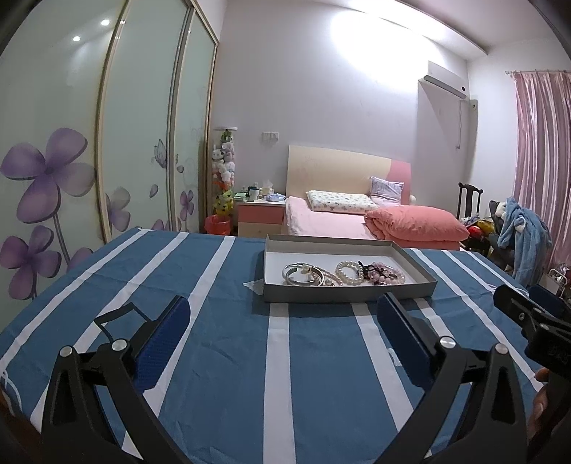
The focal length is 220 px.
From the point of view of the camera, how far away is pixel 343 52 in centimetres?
187.2

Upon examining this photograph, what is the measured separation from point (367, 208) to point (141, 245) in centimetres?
187.2

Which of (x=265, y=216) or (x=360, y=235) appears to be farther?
(x=265, y=216)

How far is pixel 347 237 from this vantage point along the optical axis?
4.823 feet

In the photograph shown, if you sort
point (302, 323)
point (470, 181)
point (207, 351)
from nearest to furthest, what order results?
point (207, 351) < point (302, 323) < point (470, 181)

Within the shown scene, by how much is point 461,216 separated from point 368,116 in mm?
1696

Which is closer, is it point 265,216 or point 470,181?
point 265,216

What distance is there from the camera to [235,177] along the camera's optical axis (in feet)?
7.571

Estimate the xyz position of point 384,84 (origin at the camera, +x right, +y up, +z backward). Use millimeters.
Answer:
(1154, 1714, -2008)

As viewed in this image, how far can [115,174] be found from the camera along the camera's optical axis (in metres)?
0.838

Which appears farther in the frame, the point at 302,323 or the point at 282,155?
the point at 282,155

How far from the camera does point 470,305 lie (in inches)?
12.39

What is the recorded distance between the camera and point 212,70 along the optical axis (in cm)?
183.3

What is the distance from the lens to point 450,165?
2.344 meters

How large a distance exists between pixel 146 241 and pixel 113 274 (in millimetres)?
167

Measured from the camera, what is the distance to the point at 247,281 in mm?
383

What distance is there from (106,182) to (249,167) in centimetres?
163.8

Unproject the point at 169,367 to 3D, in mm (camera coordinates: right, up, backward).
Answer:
(-129, -150, -191)

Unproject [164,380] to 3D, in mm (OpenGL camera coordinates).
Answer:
(-128, -157, -173)

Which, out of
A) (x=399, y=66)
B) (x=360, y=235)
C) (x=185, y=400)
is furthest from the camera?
(x=399, y=66)

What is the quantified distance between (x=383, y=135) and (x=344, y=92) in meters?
0.654

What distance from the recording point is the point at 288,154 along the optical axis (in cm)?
221.3

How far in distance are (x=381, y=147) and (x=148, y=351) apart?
2676 mm
